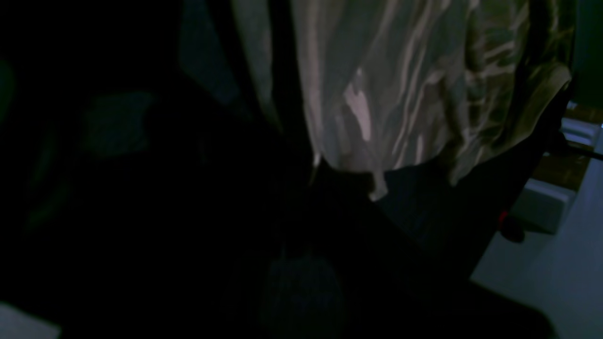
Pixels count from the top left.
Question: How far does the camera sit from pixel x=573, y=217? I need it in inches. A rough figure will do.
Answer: Around 62 inches.

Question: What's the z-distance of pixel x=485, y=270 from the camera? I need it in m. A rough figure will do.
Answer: 1.79 metres from the camera.

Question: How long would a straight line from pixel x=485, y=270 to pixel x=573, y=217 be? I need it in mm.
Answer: It comes to 608 millimetres.

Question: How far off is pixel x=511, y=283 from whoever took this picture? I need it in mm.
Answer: 1657 millimetres or so.

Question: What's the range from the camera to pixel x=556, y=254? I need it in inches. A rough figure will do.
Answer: I'd estimate 62 inches.

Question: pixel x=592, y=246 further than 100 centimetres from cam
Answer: yes

